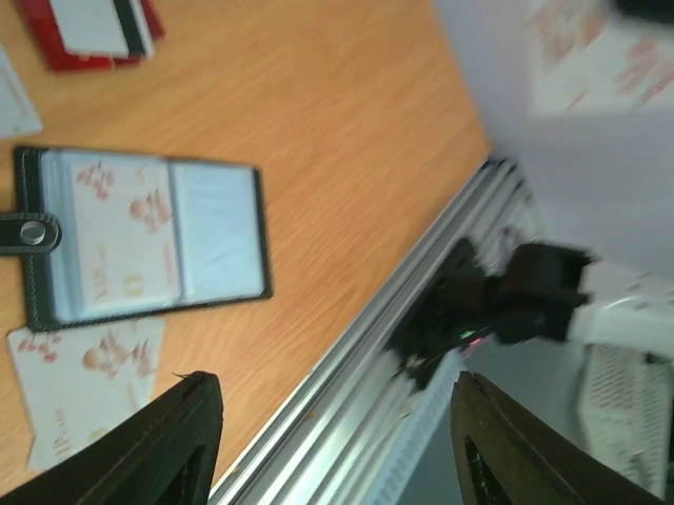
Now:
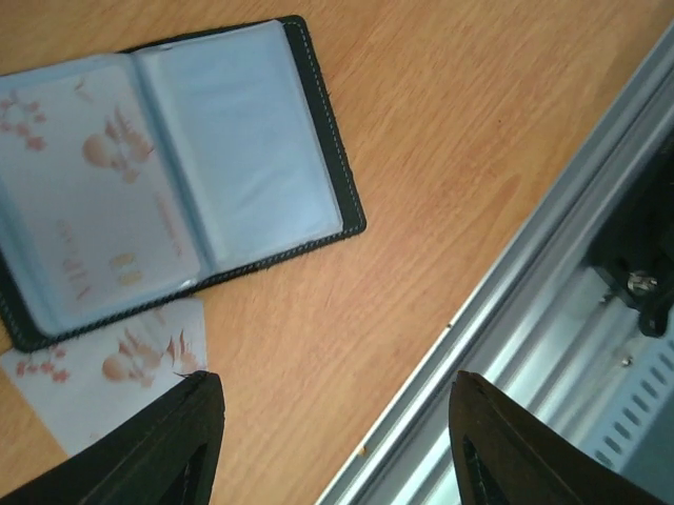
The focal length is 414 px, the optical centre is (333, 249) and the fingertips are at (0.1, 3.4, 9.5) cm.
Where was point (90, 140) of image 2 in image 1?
[136, 202]
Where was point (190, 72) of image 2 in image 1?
[199, 180]
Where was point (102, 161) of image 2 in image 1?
[139, 216]
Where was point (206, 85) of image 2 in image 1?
[206, 190]
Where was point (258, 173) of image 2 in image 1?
[222, 248]
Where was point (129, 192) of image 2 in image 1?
[149, 238]
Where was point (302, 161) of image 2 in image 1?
[247, 247]
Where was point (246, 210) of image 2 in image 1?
[210, 268]
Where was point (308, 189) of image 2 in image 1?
[246, 265]
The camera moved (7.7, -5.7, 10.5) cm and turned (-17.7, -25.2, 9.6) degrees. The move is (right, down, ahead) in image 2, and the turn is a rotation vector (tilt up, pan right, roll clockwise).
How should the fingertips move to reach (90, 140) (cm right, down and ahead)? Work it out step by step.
In image 1: (136, 202)
Lens distortion: small
Without the rotation = (136, 202) rotated by (17.7, 25.2, -9.6) degrees = (310, 93)
Shift in x = 310 - 90 = 220 px
Pixels from centre = 310 - 333 = -23 px
Depth = (focal length × move right - pixels from centre × move ahead) / shift = (414 × 7.7 - (-23) × 10.5) / 220 = (3187.8 - (-241.5)) / 220 = 3429.3 / 220 = 15.6 cm
Right of the camera ≈ -9.3 cm
Down from the camera ≈ -4.2 cm
From the fingertips = (right, down, depth) - fingertips = (-9.3, -4.2, 15.6) - (0.1, 3.4, 9.5) = (-9.4, -7.6, 6.1) cm
Between the fingers? no
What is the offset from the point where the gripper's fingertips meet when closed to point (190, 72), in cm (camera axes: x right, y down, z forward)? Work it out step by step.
In image 1: (199, 180)
Lens distortion: small
Without the rotation = (199, 180) rotated by (17.7, 25.2, -9.6) degrees = (361, 53)
Shift in x = 361 - 190 = 171 px
Pixels from centre = 361 - 333 = 28 px
Depth = (focal length × move right - pixels from centre × move ahead) / shift = (414 × 7.7 - 28 × 10.5) / 171 = (3187.8 - 294) / 171 = 2893.8 / 171 = 16.9 cm
Right of the camera ≈ -6.0 cm
Down from the camera ≈ -7.4 cm
From the fingertips = (right, down, depth) - fingertips = (-6.0, -7.4, 16.9) - (0.1, 3.4, 9.5) = (-6.1, -10.8, 7.4) cm
Between the fingers? no
